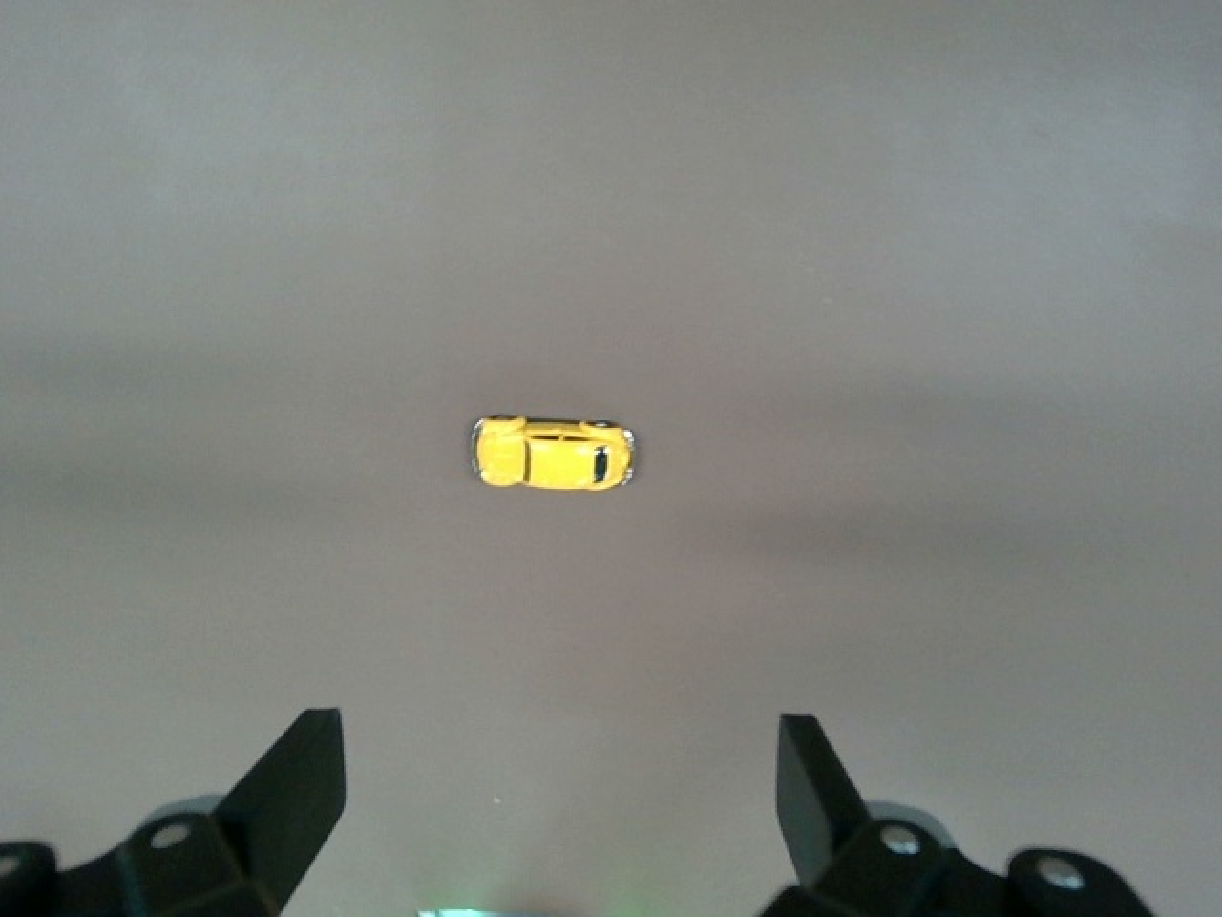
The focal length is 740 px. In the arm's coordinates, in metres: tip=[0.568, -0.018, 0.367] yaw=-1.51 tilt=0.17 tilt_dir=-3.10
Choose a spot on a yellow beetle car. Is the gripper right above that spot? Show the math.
Yellow beetle car: pixel (516, 449)
Spot straight below the gripper: (596, 400)
Gap right in the picture: about -0.054 m
Gap up in the picture: about -0.028 m
Picture right, in the arm's axes = (cos(yaw), sin(yaw)) = (cos(-1.51), sin(-1.51)) = (0.061, -0.998)
Picture up, in the arm's axes = (-sin(yaw), cos(yaw)) = (0.998, 0.061)
Move = gap right * picture right + gap up * picture up = -0.054 * (0.061, -0.998) + (-0.028) * (0.998, 0.061) = (-0.031, 0.052) m
Goal = tip + move = (0.568, -0.018) + (-0.031, 0.052) = (0.537, 0.034) m
Length of the move = sqrt((-0.031)^2 + 0.052^2) = 0.061 m
Lined up (within 0.02 m)? 0.061 >= 0.02, so no
